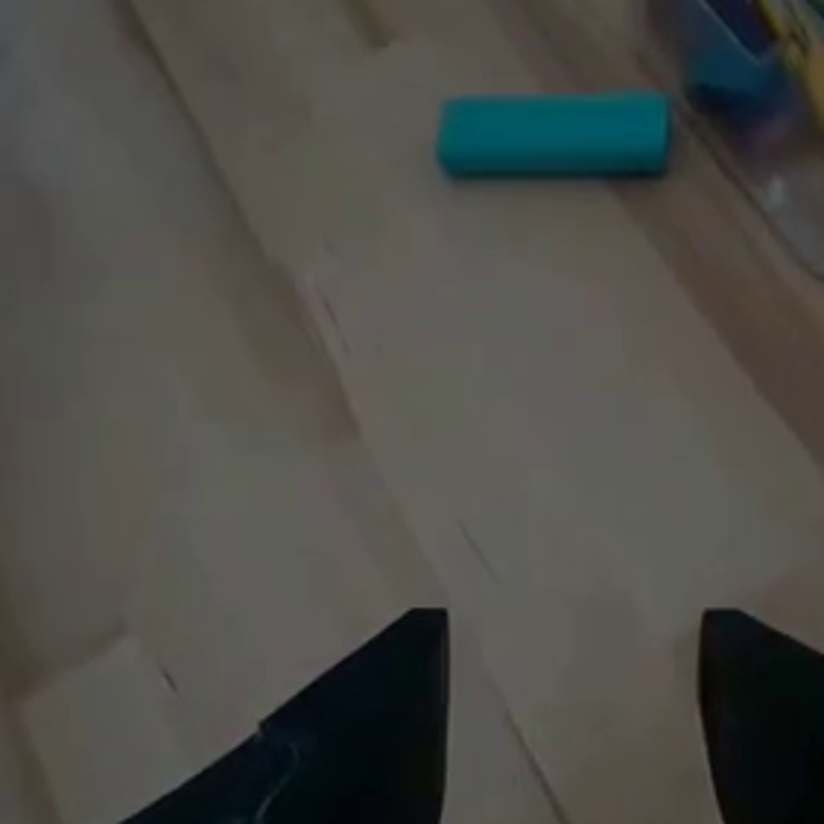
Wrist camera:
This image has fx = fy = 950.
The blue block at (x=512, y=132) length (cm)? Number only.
7.6
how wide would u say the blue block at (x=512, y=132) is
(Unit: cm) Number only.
2.6
